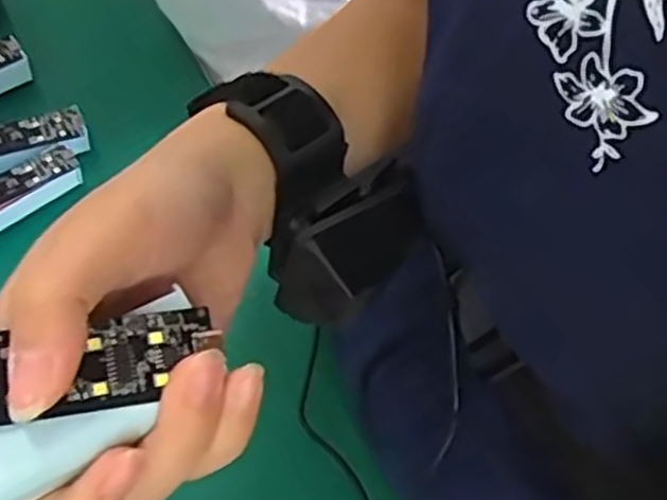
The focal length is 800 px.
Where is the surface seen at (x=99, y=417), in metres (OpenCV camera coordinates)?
(-0.058, 0.042, 0.194)

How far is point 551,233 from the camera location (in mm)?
232

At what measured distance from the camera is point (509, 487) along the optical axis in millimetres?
334

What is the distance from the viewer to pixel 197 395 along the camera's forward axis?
197 mm

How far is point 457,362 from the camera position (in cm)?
33.9

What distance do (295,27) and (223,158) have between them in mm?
313

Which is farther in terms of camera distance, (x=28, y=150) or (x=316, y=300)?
(x=28, y=150)

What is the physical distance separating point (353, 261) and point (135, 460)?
129mm

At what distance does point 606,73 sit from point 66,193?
0.459 m

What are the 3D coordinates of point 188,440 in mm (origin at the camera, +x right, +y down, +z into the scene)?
(-37, 48, 198)

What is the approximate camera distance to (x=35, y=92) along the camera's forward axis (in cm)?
60.7

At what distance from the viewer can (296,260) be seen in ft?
0.853

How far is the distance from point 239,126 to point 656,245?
0.133m

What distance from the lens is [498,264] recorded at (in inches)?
10.46

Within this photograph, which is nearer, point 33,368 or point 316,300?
point 33,368

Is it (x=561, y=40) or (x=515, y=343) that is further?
(x=515, y=343)

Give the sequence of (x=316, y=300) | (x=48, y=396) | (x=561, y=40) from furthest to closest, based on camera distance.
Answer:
(x=316, y=300)
(x=561, y=40)
(x=48, y=396)

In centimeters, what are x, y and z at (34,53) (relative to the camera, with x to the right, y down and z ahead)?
(-23.6, -15.5, 61.4)

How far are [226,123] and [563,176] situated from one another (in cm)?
10.9

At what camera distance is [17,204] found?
1.776 feet

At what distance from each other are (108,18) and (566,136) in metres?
0.529

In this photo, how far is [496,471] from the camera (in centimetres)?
33.7

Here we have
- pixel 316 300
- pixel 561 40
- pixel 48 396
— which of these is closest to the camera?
pixel 48 396
